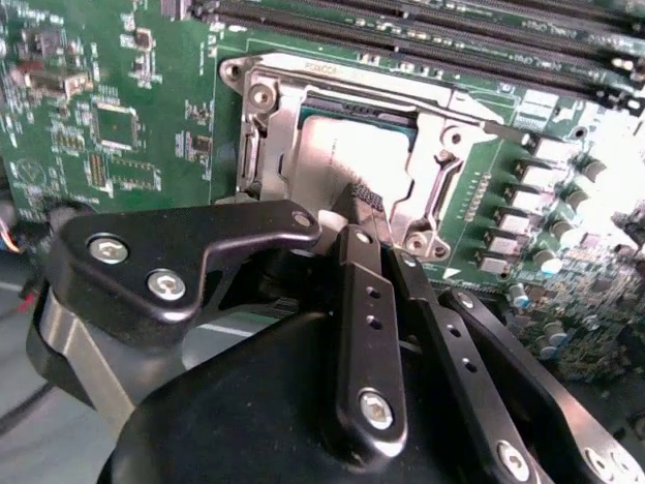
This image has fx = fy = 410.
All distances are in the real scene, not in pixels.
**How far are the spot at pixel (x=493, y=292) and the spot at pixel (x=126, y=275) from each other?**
Roughly 16.3 cm.

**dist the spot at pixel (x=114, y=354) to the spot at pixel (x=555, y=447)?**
They're about 8.7 cm apart.

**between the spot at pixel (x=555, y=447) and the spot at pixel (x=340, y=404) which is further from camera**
Looks like the spot at pixel (x=555, y=447).

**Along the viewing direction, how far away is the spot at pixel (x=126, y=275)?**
Around 7.0 cm.

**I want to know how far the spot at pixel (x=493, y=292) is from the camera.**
I'd say 18.7 cm.

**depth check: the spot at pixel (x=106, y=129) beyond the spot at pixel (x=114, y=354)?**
yes

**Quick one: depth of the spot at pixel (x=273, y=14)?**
Around 13.0 cm.

